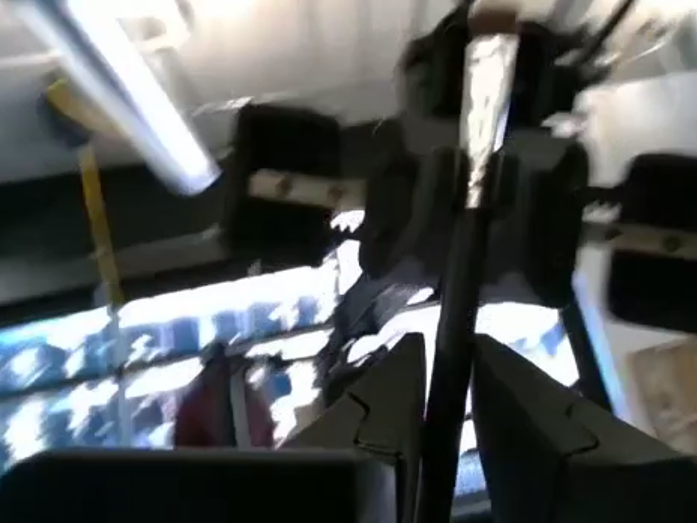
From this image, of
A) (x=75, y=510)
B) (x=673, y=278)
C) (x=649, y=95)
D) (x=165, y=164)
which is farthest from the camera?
(x=649, y=95)

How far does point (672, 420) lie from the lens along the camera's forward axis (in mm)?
2929

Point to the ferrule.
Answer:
(484, 84)

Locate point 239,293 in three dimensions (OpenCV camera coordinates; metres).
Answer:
(-0.698, 0.212, 3.258)

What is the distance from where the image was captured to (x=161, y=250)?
3234 mm

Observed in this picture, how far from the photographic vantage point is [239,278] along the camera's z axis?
3.275 m

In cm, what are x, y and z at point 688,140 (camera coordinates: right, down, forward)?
(231.4, -82.6, 307.4)

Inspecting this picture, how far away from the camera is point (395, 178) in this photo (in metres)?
0.165

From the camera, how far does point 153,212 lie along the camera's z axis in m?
3.287

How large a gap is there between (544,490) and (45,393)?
3.718 meters

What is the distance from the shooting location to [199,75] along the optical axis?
2655 mm

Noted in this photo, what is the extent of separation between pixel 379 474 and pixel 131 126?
2.046m

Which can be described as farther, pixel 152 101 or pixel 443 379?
pixel 152 101

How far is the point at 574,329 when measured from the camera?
3134mm

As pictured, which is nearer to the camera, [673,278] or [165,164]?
[673,278]

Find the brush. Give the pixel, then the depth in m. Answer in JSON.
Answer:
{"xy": [458, 250], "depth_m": 0.101}

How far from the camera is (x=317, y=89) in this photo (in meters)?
2.875

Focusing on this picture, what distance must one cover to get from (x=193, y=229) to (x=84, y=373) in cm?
111.5

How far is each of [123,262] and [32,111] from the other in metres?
0.959
